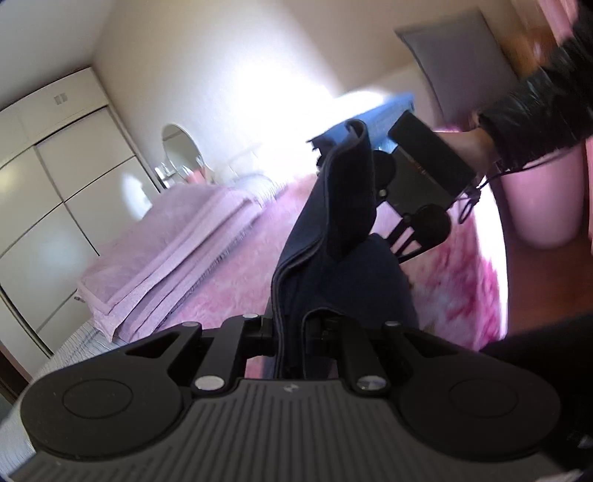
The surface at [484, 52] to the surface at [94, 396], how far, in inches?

45.3 inches

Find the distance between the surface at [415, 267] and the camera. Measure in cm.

40.6 centimeters

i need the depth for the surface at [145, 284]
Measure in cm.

78.6 centimeters

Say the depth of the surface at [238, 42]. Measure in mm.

1246 millimeters

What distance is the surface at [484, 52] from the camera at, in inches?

24.5 inches

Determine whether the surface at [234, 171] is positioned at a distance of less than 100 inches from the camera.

Yes

